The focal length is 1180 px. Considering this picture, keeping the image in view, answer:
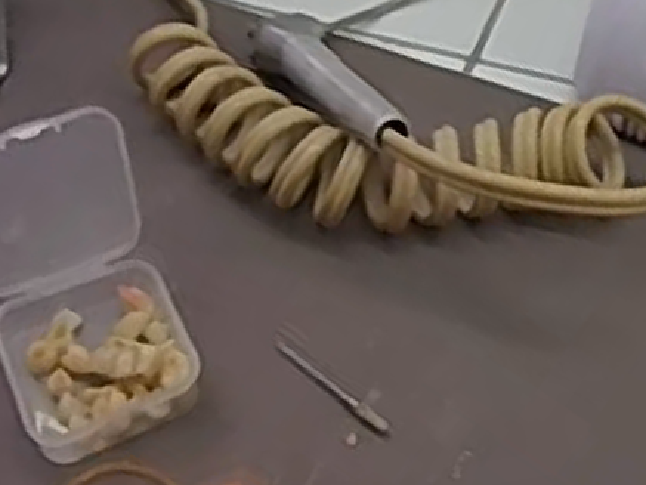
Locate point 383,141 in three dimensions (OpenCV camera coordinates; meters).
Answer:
(0.020, -0.033, 0.383)

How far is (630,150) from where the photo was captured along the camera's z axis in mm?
424

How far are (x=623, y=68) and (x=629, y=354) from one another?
113 millimetres

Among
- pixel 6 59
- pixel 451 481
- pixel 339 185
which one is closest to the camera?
pixel 451 481

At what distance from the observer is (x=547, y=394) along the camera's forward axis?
370mm

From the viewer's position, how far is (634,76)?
42.8 centimetres

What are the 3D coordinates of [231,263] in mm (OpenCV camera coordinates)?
(-31, 7, 405)

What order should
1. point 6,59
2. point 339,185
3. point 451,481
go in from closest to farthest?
1. point 451,481
2. point 339,185
3. point 6,59

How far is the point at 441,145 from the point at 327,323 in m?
0.071

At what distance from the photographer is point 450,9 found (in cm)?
50.1

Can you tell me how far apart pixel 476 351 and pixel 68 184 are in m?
0.140

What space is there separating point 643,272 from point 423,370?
8.5cm

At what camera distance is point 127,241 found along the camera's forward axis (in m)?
0.388

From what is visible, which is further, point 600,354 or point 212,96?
point 212,96

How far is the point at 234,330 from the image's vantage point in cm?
38.5

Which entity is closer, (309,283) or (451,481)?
(451,481)

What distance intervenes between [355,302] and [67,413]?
0.101 metres

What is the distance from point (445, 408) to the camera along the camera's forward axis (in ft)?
1.205

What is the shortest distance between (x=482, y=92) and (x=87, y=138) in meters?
0.182

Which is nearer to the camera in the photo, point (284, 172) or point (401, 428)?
point (401, 428)

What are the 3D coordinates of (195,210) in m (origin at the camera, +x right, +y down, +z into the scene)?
(-0.045, -0.011, 0.419)

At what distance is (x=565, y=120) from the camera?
1.310 feet

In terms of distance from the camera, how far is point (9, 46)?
0.477 m
